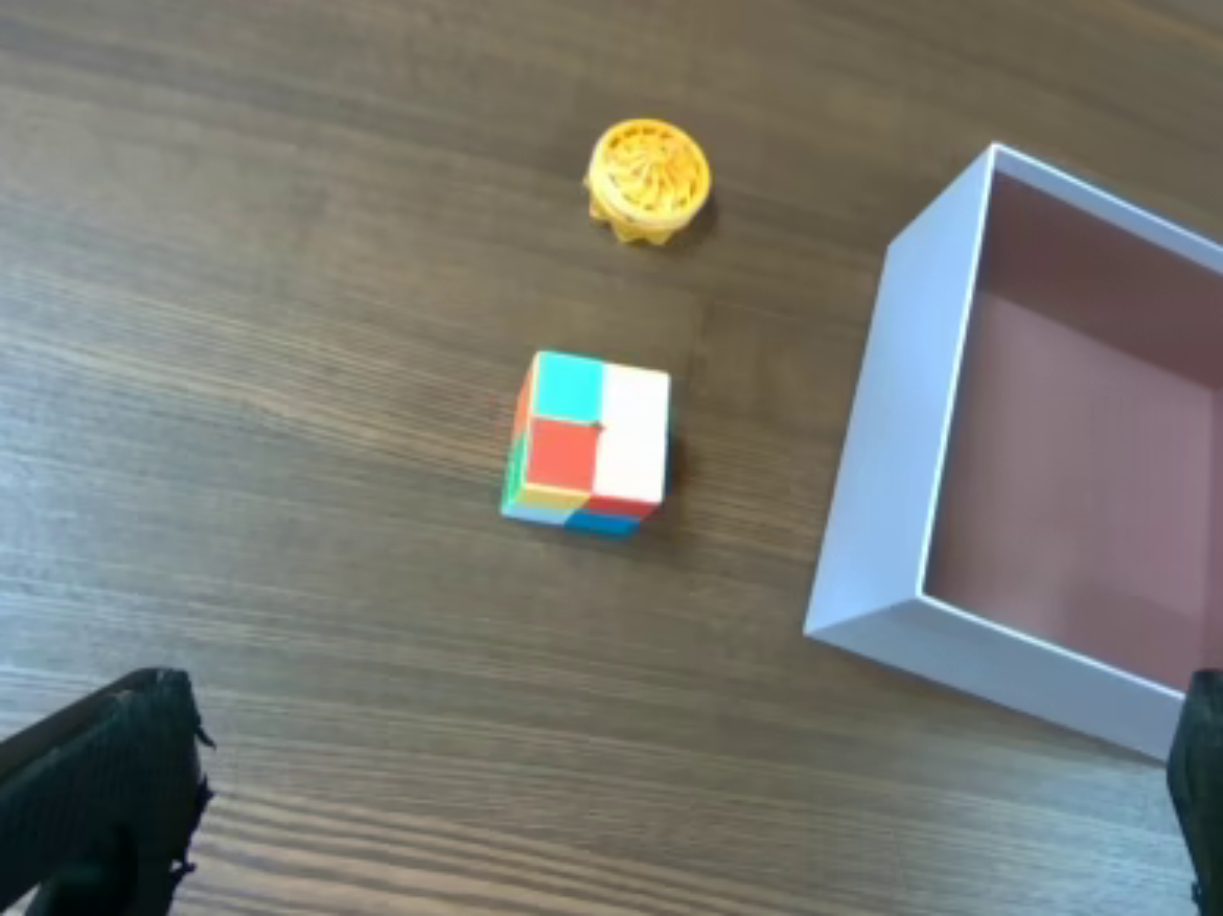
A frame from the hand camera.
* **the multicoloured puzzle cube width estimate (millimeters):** 53
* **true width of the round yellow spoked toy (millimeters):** 55
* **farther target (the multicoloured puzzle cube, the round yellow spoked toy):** round yellow spoked toy
